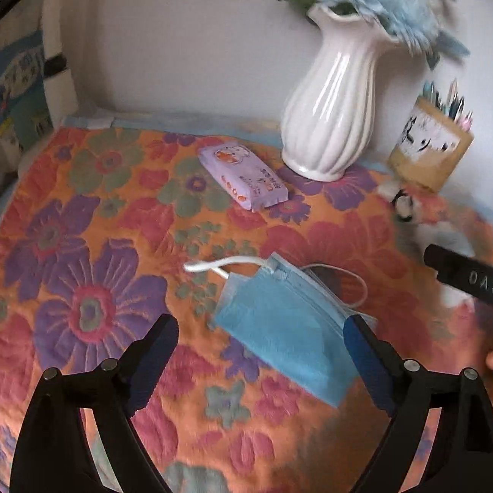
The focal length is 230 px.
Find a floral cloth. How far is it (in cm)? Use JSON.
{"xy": [72, 266], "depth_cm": 13.7}
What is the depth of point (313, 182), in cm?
22.6
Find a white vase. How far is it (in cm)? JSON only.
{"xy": [326, 114], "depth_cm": 16.6}
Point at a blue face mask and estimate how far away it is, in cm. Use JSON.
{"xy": [284, 330], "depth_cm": 11.2}
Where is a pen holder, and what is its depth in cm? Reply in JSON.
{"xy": [430, 152], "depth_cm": 21.8}
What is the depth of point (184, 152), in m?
0.221
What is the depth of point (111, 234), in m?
0.158
